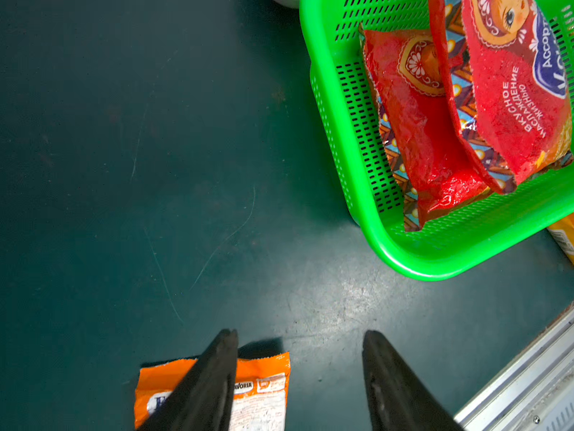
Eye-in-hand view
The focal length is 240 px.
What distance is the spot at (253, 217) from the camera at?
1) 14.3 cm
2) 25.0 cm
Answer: 2
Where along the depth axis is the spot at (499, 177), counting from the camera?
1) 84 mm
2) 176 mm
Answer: 2
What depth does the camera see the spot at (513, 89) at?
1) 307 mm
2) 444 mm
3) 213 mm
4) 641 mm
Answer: 3
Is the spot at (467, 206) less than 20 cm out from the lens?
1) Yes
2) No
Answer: 2
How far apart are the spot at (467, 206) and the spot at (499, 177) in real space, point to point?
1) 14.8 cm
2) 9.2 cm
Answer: 2
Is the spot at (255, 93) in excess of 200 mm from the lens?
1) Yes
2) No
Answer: 1
